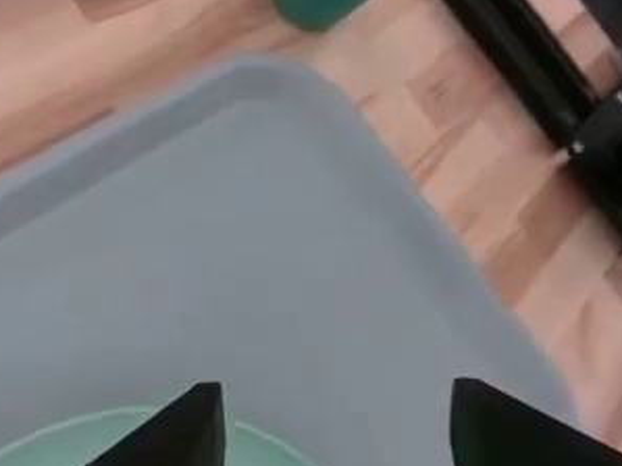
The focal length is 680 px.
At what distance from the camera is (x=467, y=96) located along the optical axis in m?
0.57

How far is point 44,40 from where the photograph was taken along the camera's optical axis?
381mm

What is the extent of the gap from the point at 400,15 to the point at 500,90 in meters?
0.11

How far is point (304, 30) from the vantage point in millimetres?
497

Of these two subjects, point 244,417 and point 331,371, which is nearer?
point 244,417

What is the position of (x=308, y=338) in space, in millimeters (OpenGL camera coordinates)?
(-2, -62, -393)

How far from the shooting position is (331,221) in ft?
1.43

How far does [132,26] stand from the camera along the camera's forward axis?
41.7 cm

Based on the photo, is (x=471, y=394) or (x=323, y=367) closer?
(x=471, y=394)

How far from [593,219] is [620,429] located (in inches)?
7.13

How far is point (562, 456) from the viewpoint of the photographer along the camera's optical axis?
7.6cm

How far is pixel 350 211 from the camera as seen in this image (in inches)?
17.68

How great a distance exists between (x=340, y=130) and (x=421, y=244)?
0.09m

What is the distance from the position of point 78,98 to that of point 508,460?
0.35 metres

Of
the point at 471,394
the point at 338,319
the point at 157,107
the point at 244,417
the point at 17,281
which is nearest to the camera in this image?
the point at 471,394

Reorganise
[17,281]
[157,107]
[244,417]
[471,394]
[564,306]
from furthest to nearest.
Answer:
[564,306], [157,107], [244,417], [17,281], [471,394]

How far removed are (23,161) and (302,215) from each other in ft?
0.55

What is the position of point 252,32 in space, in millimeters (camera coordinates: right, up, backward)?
(-40, 135, -468)

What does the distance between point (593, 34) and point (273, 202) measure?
465mm

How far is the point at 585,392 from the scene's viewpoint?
1.649 feet

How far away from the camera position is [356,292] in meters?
0.42

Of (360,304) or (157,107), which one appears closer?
(157,107)

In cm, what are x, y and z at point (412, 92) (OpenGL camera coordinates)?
(7.7, 10.6, -53.3)
